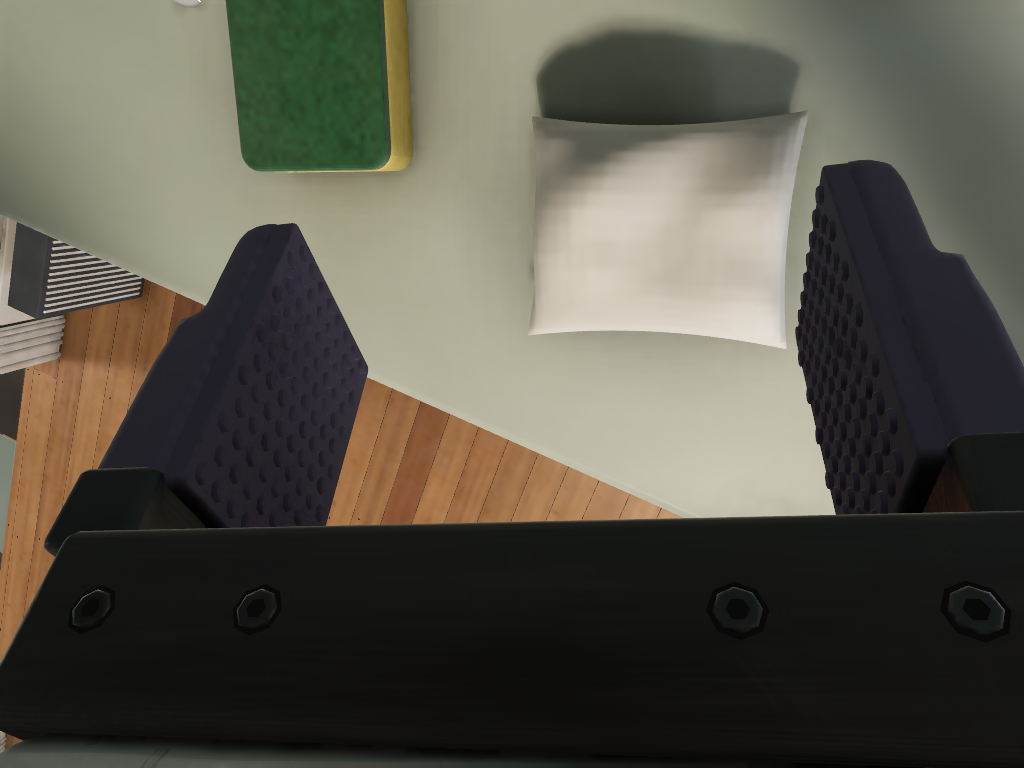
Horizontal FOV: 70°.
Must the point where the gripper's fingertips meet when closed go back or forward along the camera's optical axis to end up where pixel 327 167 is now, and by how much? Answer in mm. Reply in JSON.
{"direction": "forward", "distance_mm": 166}

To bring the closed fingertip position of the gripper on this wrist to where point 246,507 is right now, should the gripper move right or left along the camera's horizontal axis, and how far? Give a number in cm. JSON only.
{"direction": "left", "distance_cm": 4.6}

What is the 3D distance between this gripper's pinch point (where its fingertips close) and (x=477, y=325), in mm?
203

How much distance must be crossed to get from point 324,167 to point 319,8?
2.29 inches

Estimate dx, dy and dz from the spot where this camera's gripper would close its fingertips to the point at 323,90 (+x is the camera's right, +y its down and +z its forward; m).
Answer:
(-0.082, -0.097, 0.158)

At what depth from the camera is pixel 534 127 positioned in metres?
0.278

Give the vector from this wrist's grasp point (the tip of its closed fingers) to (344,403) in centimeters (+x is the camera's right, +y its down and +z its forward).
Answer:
(-3.9, 2.1, 0.7)

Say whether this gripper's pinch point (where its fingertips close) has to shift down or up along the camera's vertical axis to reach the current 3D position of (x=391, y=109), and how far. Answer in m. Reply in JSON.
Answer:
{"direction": "up", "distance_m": 0.091}

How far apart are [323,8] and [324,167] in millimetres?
58

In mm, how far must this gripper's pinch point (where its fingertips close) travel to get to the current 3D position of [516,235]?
192

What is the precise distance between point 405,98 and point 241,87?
0.214ft

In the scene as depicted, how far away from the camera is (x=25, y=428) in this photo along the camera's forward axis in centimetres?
158.6

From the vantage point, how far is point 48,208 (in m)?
0.373

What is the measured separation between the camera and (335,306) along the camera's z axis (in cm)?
13.5

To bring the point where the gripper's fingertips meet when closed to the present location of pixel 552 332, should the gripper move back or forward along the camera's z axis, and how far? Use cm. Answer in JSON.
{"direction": "forward", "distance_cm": 16.7}

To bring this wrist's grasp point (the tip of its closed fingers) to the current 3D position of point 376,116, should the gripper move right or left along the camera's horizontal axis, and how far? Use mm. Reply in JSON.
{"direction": "left", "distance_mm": 61}

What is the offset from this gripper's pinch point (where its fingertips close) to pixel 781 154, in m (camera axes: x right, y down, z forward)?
(0.081, -0.058, 0.114)

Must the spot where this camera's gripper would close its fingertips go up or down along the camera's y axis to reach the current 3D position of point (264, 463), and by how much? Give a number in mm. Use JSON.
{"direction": "down", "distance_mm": 30}

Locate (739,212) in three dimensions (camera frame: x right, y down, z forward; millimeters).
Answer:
(75, -56, 242)

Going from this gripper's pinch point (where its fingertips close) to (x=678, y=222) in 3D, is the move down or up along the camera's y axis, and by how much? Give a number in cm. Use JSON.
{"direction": "up", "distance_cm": 3.7}
